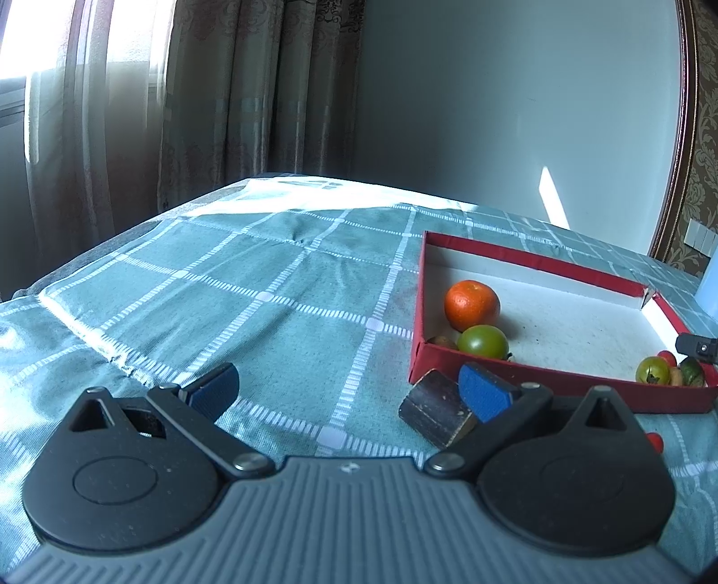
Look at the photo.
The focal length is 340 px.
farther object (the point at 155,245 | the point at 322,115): point at 322,115
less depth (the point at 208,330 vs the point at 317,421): point at 317,421
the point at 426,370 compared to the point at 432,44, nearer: point at 426,370
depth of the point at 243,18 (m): 0.626
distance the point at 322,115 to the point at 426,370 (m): 1.144
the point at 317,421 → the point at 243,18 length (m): 0.922
